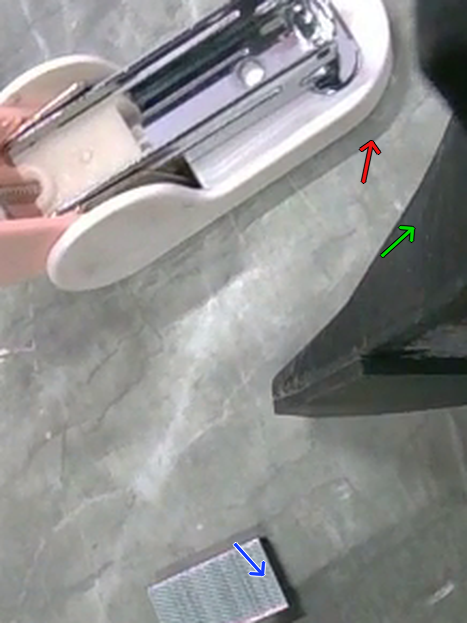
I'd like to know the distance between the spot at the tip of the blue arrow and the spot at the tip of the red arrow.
Around 7.3 centimeters.
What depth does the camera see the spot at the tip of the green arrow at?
Around 9.2 centimeters.
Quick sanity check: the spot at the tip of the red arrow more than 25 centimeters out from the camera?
Nope.
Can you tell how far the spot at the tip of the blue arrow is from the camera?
Around 15.1 centimeters.
